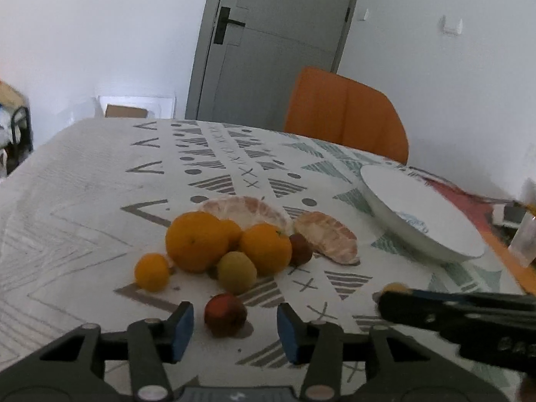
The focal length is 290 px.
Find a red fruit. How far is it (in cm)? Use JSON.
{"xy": [225, 314], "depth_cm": 15.3}
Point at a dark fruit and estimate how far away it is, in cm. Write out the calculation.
Location: (301, 248)
Endpoints: (300, 233), (301, 265)
Size in pixels = sqrt((301 - 300)**2 + (265 - 233)**2) = 32 px
True size ~ 2.5 cm
Depth = focal length * true size / size in pixels = 290 * 2.5 / 32 = 22.7 cm
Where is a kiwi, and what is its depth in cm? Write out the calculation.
Location: (237, 272)
Endpoints: (222, 257), (248, 289)
Size in pixels = sqrt((248 - 222)**2 + (289 - 257)**2) = 41 px
True size ~ 2.8 cm
Depth = focal length * true size / size in pixels = 290 * 2.8 / 41 = 19.8 cm
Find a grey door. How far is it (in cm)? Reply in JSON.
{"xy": [271, 51], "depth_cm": 140.1}
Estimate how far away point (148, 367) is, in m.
0.071
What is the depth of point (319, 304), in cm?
19.9
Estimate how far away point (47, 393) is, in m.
0.050
